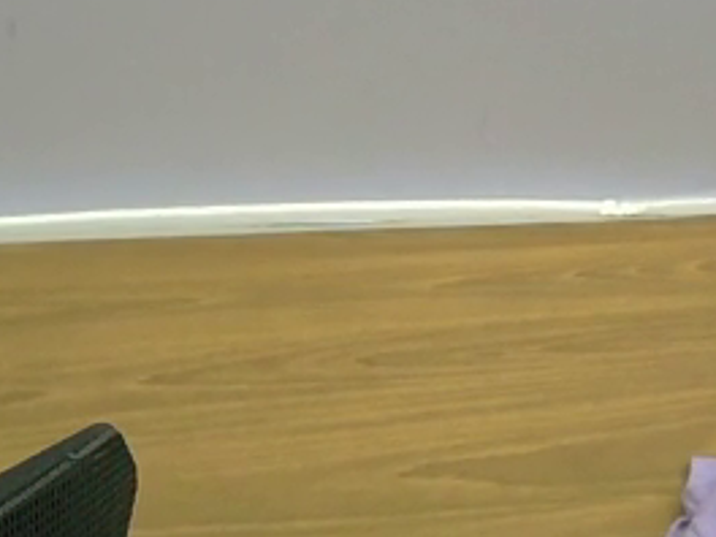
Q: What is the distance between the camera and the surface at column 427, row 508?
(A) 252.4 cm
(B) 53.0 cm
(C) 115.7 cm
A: (B)
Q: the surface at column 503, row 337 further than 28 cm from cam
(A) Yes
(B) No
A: (A)
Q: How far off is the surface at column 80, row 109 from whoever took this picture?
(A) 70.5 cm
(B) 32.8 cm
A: (A)
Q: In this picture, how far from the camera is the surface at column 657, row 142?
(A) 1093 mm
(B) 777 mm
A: (B)
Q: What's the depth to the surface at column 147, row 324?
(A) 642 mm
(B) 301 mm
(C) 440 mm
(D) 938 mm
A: (A)
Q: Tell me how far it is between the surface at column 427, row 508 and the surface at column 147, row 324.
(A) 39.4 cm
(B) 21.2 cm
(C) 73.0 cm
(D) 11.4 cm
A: (B)
